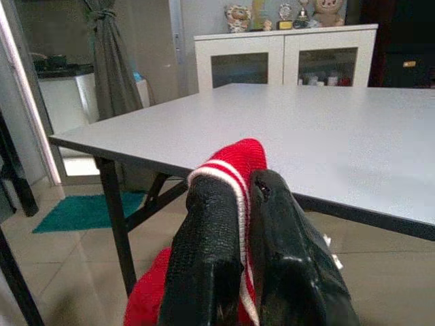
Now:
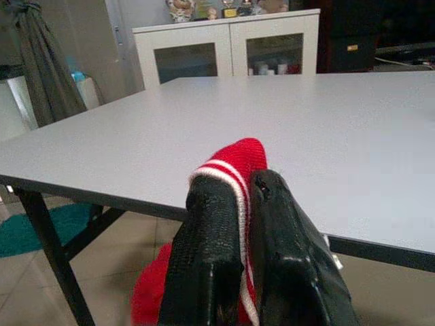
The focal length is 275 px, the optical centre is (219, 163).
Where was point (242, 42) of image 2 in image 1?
[295, 53]
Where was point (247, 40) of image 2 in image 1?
[300, 51]
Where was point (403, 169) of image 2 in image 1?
out of view
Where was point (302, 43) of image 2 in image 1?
[356, 57]
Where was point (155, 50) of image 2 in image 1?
[211, 57]
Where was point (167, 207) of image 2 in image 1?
hidden
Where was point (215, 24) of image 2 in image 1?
[269, 35]
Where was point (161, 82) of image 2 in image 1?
[214, 87]
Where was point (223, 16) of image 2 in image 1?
[278, 28]
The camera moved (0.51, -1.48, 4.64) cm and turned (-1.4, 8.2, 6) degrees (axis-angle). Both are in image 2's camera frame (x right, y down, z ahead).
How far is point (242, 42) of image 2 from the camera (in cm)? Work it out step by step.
In image 1: (295, 53)
Lens distortion: small
Corrected for the turn = (295, 53) rotated by (1.4, -8.2, -6) degrees = (243, 43)
Parallax in x = 243 - 242 = 1 px, too small to triangulate
Estimated depth ~ 117.4 cm
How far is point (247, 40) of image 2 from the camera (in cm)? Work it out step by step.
In image 1: (300, 51)
Lens distortion: small
Corrected for the turn = (300, 51) rotated by (1.4, -8.2, -6) degrees = (247, 41)
Parallax in y = 41 - 40 = 1 px, too small to triangulate
Estimated depth ~ 118.3 cm
